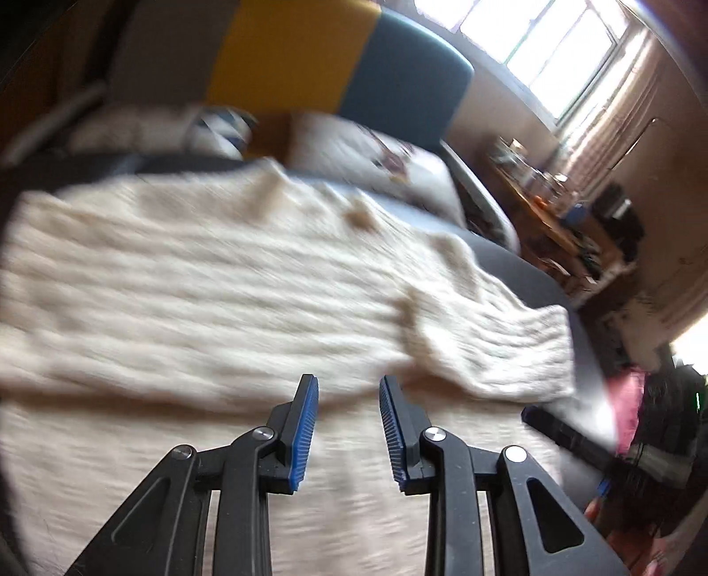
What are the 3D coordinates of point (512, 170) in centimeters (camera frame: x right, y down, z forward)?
(75.6, -62.7, 97.8)

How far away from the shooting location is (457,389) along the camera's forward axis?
0.19 metres

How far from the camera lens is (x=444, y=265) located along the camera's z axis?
289 mm

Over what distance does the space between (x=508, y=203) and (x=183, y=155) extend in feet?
4.12

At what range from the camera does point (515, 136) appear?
1004 millimetres

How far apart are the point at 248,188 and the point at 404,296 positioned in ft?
0.50

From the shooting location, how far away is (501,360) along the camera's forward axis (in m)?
0.22

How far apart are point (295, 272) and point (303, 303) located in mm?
26

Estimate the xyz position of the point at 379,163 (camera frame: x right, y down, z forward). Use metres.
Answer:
(0.075, -0.345, 0.592)

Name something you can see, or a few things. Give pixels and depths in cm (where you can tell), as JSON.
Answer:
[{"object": "cluttered wooden table", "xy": [558, 222]}, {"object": "bright window", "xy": [544, 49]}, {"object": "cream ribbed knit sweater", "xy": [213, 284], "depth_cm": 14.3}]

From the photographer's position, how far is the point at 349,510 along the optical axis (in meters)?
0.11

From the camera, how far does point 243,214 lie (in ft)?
0.62

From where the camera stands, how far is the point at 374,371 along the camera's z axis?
0.521 feet

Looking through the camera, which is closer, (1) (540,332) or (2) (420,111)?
(1) (540,332)

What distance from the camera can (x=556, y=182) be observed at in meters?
0.94

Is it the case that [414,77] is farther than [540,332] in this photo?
Yes

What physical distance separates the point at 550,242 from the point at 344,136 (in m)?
1.14

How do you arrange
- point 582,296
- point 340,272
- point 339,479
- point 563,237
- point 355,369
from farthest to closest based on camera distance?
point 582,296 > point 563,237 > point 340,272 > point 355,369 > point 339,479
